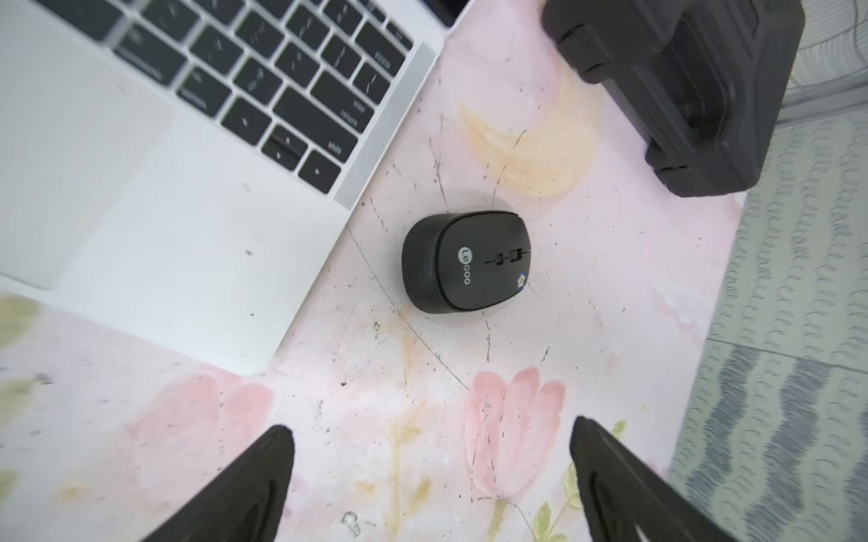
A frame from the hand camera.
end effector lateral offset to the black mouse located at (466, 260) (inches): 0.8 to the right
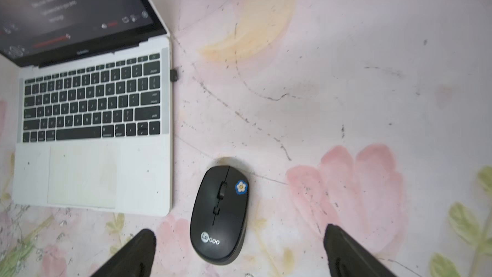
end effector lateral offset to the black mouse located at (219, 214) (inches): 0.8 to the left
